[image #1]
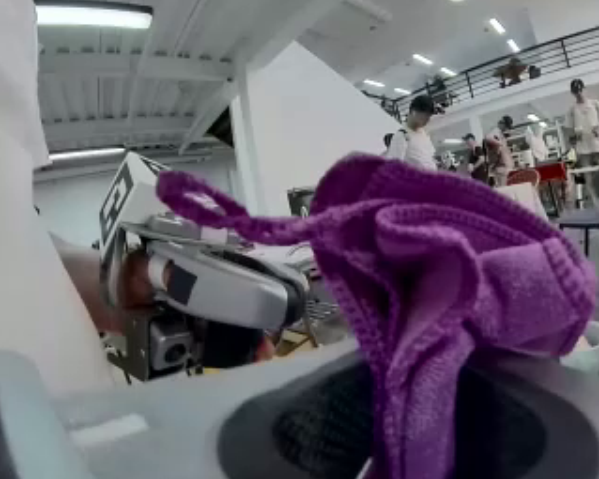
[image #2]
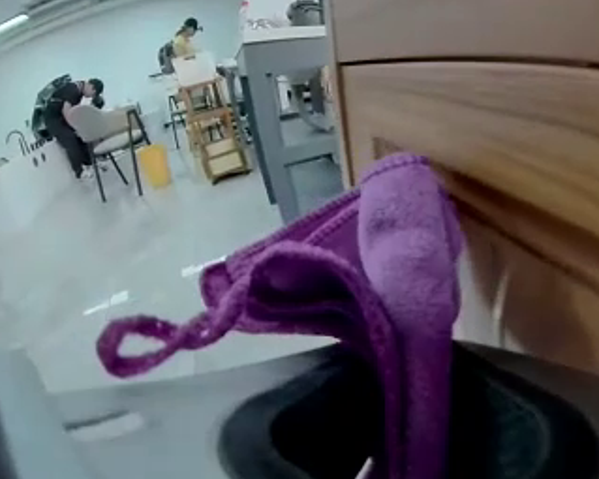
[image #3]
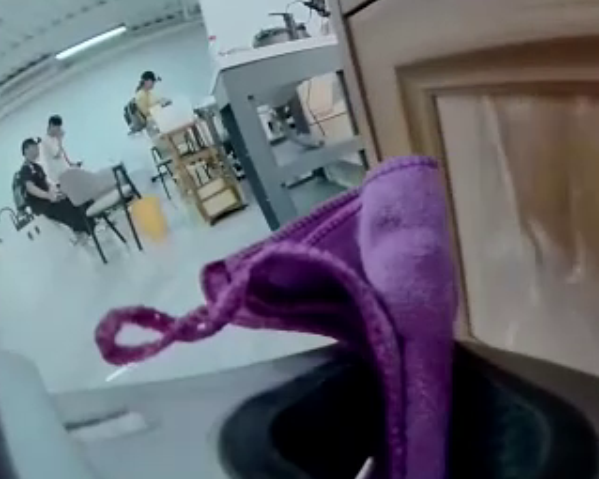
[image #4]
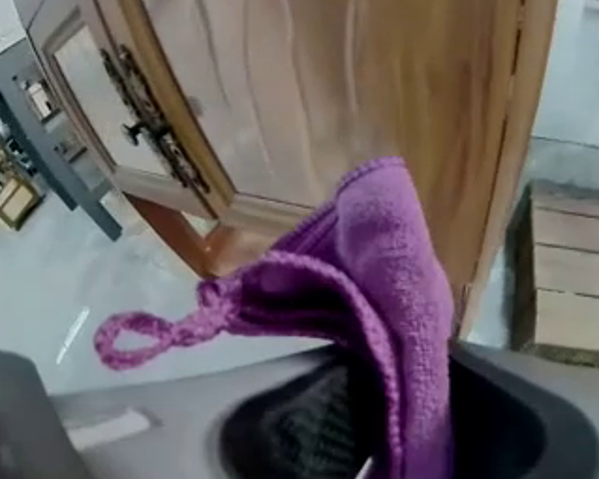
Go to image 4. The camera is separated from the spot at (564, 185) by 0.43 m.
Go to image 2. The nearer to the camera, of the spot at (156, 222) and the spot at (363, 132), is the spot at (363, 132).
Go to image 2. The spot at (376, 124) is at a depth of 0.14 m.
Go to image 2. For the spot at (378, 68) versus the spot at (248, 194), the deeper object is the spot at (248, 194).
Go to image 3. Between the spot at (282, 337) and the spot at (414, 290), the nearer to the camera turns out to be the spot at (414, 290).
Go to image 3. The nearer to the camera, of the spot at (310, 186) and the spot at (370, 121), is the spot at (370, 121).
